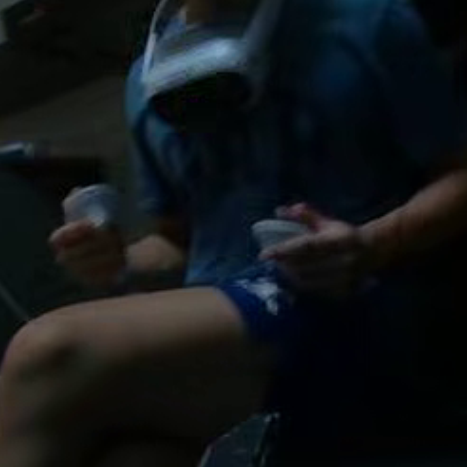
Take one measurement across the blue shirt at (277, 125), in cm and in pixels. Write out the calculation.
Actual size ≈ 49.0 cm
Edges: (143, 203), (427, 38)
Apparent size = sqrt((427 - 143)^2 + (203 - 38)^2) = 328 px
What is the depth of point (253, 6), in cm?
97.8
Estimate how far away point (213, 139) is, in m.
1.031
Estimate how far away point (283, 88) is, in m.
0.974
